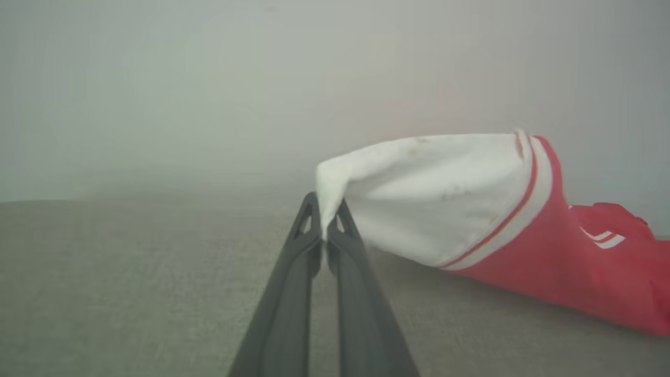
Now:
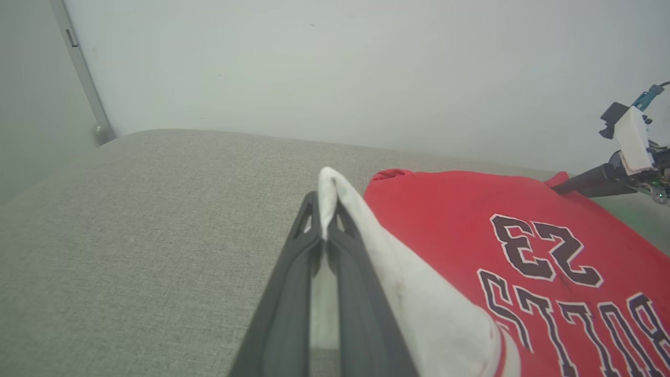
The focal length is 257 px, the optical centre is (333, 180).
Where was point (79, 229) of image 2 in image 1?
out of view
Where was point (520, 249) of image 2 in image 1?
out of view
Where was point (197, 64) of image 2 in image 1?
[105, 77]
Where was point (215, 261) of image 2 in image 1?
out of view
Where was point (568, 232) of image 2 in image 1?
out of view
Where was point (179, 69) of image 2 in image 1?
[78, 84]
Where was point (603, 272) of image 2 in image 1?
out of view
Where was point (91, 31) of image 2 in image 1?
out of view
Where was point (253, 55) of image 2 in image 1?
[194, 67]
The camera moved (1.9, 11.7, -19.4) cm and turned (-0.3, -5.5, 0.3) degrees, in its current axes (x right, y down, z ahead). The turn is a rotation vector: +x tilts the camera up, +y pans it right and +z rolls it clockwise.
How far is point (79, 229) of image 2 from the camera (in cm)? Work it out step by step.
In image 1: out of view, so can't triangulate
Depth by eye ≈ 22.9 cm
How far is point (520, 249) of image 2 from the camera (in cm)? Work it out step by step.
In image 1: out of view, so can't triangulate
Depth by eye ≈ 24.4 cm
